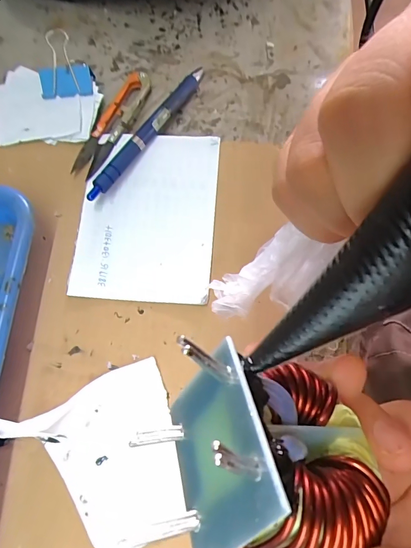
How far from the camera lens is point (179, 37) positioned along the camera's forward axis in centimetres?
32.4

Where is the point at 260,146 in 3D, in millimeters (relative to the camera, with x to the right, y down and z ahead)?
(42, -96, 282)

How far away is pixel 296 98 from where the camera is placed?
0.300 meters

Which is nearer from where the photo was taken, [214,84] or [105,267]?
[105,267]

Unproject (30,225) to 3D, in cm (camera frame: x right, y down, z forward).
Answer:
(-11.2, -3.1, 23.9)

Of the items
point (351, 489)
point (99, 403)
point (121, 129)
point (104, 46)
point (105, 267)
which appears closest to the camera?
point (351, 489)

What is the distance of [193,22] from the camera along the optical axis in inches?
12.89

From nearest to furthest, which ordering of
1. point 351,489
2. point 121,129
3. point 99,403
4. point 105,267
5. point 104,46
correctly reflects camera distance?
1. point 351,489
2. point 99,403
3. point 105,267
4. point 121,129
5. point 104,46

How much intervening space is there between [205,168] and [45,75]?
14.9 centimetres

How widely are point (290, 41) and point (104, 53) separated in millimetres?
159

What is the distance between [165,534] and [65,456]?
7.2 centimetres

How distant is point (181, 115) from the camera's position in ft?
0.992

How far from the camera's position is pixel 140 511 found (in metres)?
0.212

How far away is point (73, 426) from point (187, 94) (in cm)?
25.6

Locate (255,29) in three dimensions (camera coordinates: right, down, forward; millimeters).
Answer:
(44, -214, 326)

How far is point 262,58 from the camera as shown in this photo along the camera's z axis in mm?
314

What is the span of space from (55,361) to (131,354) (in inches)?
1.93

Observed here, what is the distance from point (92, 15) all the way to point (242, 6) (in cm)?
13.4

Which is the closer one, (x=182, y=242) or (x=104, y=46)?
(x=182, y=242)

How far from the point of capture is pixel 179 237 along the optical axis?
0.263 metres

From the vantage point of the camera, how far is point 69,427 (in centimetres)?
22.6

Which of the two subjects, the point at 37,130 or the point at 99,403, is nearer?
the point at 99,403

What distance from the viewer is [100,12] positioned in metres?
0.335
